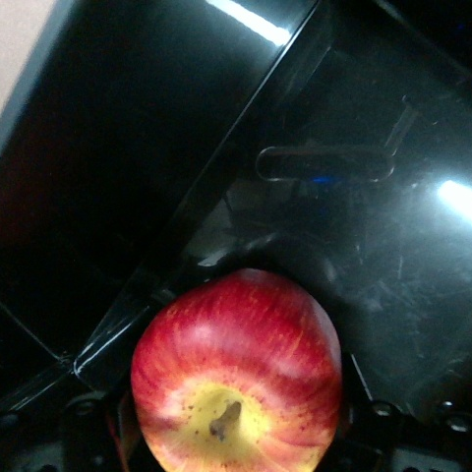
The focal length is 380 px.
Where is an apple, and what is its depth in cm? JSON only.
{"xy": [237, 373], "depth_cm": 10.8}
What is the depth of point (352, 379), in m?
0.14
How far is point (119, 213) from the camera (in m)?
0.12
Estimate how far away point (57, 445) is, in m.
0.10
